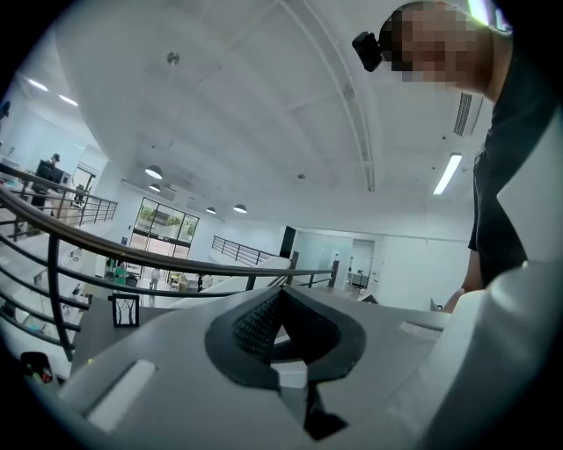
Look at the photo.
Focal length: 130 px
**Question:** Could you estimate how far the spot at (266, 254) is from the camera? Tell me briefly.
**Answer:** It's about 510 cm away.

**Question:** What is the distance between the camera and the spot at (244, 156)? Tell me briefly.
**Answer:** That's 363 cm.

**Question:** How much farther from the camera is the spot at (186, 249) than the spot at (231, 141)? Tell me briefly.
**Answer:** About 271 cm further away.

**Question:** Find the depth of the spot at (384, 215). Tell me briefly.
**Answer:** The camera is 311 cm from the spot at (384, 215).

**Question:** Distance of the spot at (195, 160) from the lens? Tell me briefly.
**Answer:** Looks like 389 cm.

